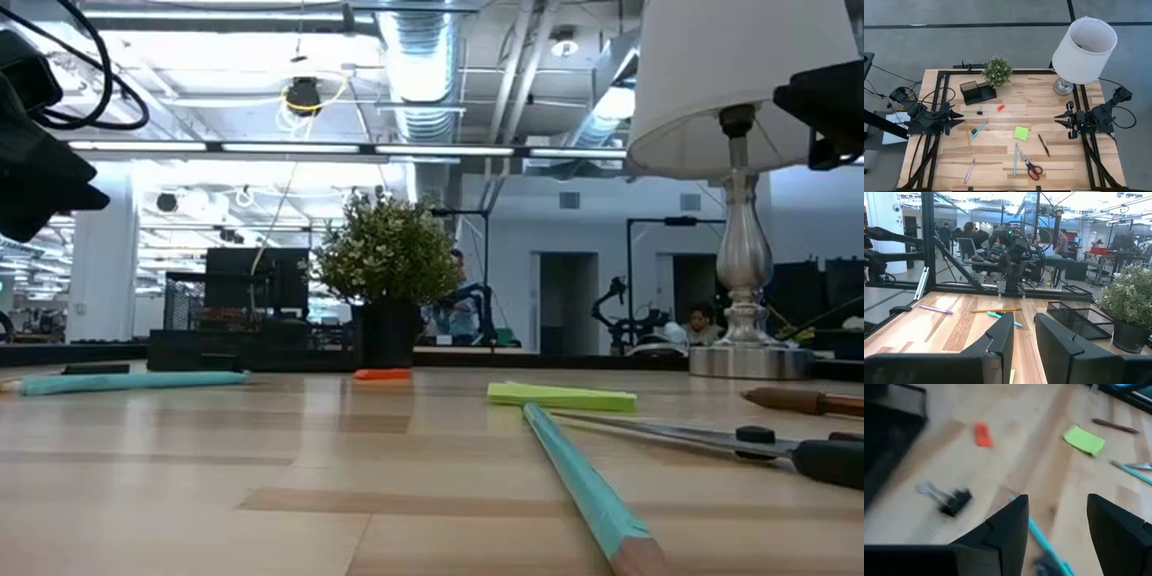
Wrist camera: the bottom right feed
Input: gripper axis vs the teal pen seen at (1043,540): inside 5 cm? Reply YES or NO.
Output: NO.
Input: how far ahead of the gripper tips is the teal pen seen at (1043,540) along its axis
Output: About 4.0 in.
